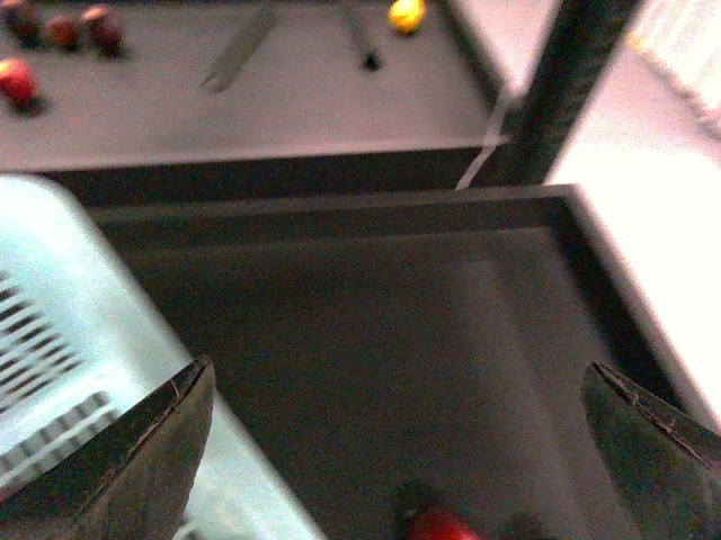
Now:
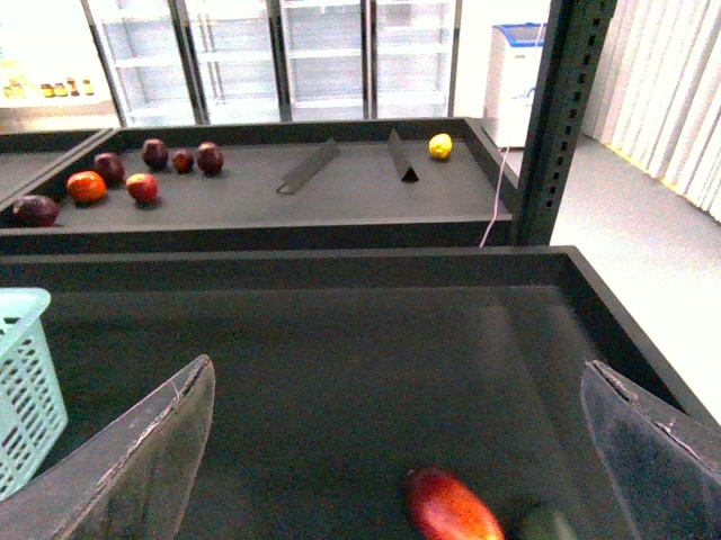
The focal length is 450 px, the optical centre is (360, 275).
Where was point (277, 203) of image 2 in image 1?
[208, 104]
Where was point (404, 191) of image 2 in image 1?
[368, 85]
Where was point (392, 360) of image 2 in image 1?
[375, 345]
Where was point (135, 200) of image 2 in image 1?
[11, 100]
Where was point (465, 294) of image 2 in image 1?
[451, 243]
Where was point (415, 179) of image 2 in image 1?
[379, 66]
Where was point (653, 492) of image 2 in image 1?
on the gripper
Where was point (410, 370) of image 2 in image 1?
[397, 359]
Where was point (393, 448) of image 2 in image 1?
[388, 471]
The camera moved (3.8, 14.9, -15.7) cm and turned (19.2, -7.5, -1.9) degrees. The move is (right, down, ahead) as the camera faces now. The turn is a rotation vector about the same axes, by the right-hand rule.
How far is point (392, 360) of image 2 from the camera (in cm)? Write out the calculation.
Match in image 1: (375, 345)
Lens distortion: small
With the camera's turn undone = (375, 345) rotated by (-19.2, 7.5, 1.9) degrees = (435, 519)
Shift in y = 519 - 360 = 159 px
Pixels from centre = 519 - 275 = 244 px
Depth = (focal length * move down - pixels from centre * move ahead) / shift = (450 * 14.9 - 244 * (-15.7)) / 159 = (6705 - (-3830.8)) / 159 = 10535.8 / 159 = 66.3 cm
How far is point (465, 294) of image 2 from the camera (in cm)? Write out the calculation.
Match in image 1: (451, 243)
Lens distortion: small
With the camera's turn undone = (451, 243) rotated by (-19.2, 7.5, 1.9) degrees = (518, 403)
Shift in y = 403 - 294 = 109 px
Pixels from centre = 403 - 275 = 128 px
Depth = (focal length * move down - pixels from centre * move ahead) / shift = (450 * 14.9 - 128 * (-15.7)) / 109 = (6705 - (-2009.6)) / 109 = 8714.6 / 109 = 80.0 cm
